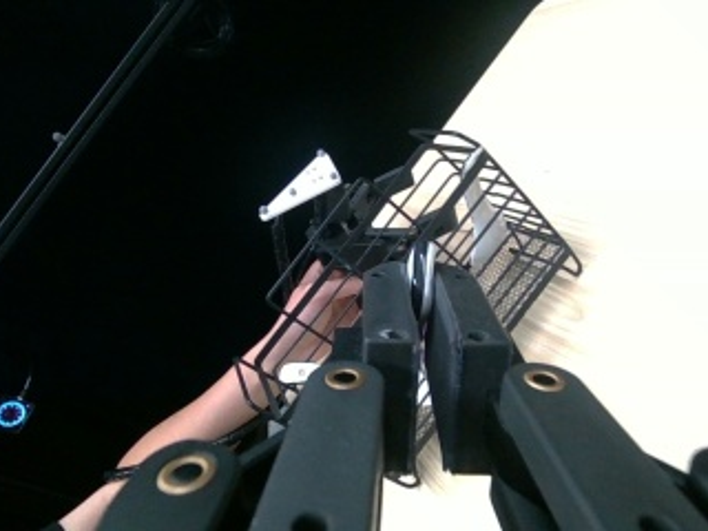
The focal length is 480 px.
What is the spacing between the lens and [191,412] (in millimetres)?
474

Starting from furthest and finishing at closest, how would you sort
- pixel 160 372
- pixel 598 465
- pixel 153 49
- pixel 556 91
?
1. pixel 160 372
2. pixel 153 49
3. pixel 556 91
4. pixel 598 465

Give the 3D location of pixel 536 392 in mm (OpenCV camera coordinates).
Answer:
(25, 17, 65)

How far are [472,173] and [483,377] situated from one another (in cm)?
21.9

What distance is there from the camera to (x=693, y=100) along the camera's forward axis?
0.35m

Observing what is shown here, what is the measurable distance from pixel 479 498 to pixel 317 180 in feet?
0.88

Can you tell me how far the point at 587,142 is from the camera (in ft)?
1.35

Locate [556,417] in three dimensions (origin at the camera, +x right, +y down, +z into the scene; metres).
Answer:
(0.025, 0.019, 0.060)

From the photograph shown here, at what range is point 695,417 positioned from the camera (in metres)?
0.24

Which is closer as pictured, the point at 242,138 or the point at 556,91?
the point at 556,91

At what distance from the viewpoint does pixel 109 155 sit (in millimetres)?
1016

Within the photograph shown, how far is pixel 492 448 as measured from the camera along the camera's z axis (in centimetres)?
7.3

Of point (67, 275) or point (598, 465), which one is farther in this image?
point (67, 275)

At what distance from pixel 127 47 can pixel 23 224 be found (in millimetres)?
402

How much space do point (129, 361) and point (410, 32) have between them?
1077 millimetres

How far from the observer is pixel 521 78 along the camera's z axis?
0.56 meters

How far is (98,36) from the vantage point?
0.94 meters

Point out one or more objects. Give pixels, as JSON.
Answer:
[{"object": "spoon handle", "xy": [421, 275]}]
